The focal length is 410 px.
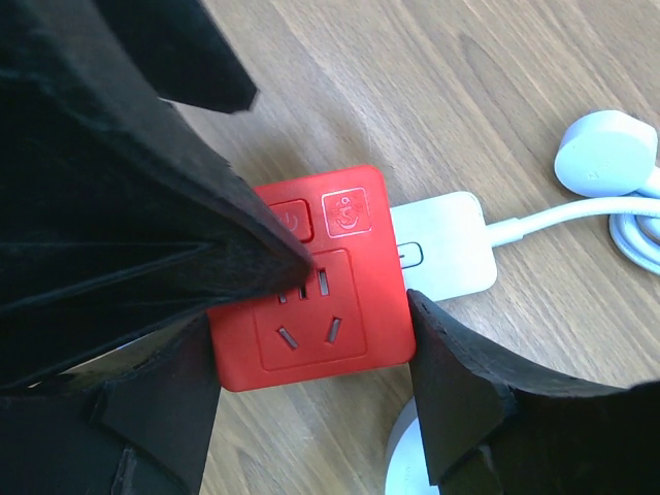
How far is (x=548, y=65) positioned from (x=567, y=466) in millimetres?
207

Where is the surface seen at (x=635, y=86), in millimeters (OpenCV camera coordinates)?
(148, -80, 196)

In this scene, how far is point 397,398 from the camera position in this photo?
197 millimetres

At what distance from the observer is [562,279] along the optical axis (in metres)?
0.193

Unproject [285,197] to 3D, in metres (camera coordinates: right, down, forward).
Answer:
(-0.014, -0.016, 0.120)

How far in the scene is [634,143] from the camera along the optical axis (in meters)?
0.161

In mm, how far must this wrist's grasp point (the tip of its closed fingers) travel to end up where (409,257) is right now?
48

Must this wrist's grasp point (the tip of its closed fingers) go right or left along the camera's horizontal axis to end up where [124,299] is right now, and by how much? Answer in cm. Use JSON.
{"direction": "left", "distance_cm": 3.8}

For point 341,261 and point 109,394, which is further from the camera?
point 341,261

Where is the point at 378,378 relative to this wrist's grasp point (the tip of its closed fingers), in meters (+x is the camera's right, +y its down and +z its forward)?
(0.028, 0.043, 0.049)

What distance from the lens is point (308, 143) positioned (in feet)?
0.691

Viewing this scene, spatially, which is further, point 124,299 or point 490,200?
point 490,200

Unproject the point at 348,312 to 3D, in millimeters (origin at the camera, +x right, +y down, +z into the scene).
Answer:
(5, 18, 117)

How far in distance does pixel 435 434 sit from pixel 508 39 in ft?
0.635

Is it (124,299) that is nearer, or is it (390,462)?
(124,299)

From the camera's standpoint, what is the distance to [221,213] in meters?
0.073

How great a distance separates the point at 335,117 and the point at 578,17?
0.131 metres

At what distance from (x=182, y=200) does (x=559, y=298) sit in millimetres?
186

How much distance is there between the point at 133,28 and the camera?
123mm

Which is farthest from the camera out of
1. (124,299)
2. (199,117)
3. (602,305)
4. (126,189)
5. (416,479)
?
(199,117)

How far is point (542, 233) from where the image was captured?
0.642 ft

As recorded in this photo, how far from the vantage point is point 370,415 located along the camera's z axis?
0.198 metres

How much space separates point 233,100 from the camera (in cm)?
15.4

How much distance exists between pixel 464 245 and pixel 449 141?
0.061m

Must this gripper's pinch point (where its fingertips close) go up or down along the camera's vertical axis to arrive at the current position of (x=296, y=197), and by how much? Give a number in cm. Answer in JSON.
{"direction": "up", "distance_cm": 3.5}

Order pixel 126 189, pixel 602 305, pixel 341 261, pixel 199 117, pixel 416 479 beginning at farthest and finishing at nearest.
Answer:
pixel 199 117 > pixel 602 305 > pixel 416 479 > pixel 341 261 > pixel 126 189

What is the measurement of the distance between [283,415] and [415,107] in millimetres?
168
